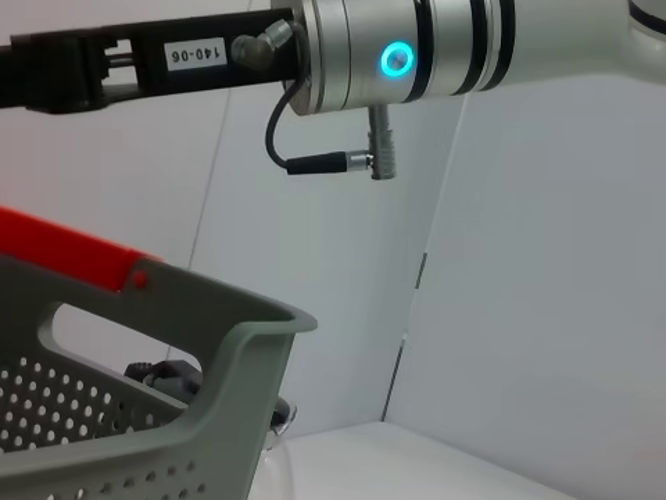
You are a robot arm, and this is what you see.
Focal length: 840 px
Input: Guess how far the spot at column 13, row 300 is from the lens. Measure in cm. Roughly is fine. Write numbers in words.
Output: Forty-six centimetres
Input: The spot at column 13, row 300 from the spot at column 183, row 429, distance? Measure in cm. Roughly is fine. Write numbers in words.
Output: Twenty-two centimetres
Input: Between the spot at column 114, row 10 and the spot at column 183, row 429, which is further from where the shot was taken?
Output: The spot at column 114, row 10
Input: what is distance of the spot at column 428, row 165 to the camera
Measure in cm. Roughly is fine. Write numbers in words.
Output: Ninety-five centimetres
